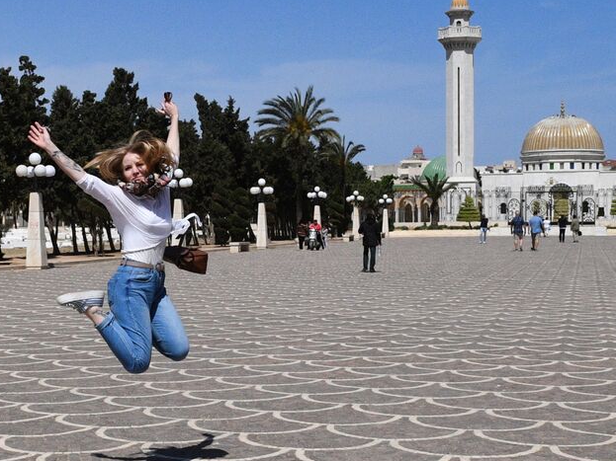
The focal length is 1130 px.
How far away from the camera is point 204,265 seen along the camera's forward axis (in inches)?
211

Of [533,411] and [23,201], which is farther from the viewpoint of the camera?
[23,201]

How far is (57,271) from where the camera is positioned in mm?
27947

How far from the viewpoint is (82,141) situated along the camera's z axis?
4397 cm

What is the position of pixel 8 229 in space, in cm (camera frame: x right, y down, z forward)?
(-1966, -2, 7571)

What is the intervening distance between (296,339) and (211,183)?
41329mm

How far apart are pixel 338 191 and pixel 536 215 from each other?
2732 cm

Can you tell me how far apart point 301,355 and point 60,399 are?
279cm

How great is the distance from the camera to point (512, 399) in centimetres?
736

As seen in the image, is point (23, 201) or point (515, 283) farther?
point (23, 201)

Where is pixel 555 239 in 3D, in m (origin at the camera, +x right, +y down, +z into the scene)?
(14.34, 0.51, 64.59)

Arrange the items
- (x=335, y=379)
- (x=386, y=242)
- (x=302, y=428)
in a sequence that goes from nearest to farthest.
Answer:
(x=302, y=428)
(x=335, y=379)
(x=386, y=242)

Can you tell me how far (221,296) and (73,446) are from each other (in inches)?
475

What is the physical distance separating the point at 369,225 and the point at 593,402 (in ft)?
57.8

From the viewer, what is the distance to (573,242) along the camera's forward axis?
5461cm

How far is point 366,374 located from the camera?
8.73 meters

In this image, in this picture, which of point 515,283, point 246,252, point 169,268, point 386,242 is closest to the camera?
point 515,283

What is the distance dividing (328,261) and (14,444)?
26952mm

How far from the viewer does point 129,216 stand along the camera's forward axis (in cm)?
515

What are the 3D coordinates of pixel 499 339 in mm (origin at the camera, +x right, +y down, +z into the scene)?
(1914, 1086, 11116)

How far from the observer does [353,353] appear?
10118mm

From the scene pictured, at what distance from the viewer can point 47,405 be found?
7.51m

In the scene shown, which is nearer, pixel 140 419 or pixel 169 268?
pixel 140 419
